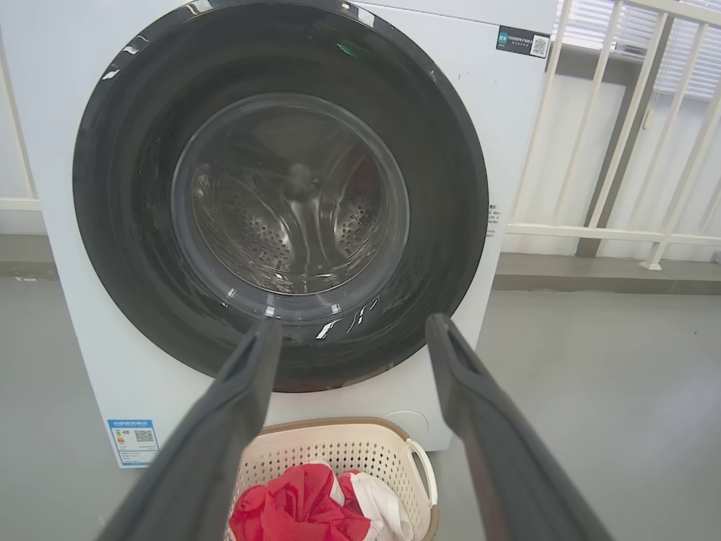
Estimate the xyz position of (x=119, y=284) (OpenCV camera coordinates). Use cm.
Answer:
(-28.7, 1.7, 43.7)

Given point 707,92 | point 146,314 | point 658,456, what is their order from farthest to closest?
point 707,92 → point 658,456 → point 146,314

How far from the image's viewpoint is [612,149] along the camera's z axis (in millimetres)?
1442

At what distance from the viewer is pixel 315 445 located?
59.8 centimetres

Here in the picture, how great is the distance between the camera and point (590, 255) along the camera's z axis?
1673mm

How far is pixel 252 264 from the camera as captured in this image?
1.734 ft

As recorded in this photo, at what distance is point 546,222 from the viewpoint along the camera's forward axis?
154.4cm

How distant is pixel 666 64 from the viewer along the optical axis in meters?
1.31

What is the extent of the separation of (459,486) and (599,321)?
0.88m

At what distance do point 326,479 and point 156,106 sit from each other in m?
0.52

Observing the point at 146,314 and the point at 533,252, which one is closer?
the point at 146,314

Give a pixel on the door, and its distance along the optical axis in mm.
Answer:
[280, 196], 490 mm

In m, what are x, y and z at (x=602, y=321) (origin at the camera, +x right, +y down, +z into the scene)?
(0.813, 0.174, 1.216)

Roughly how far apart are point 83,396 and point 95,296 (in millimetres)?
454

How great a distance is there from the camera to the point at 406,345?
1.674 ft

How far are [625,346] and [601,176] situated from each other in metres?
0.77

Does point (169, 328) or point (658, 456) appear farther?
point (658, 456)

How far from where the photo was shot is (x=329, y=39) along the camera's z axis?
1.137 ft
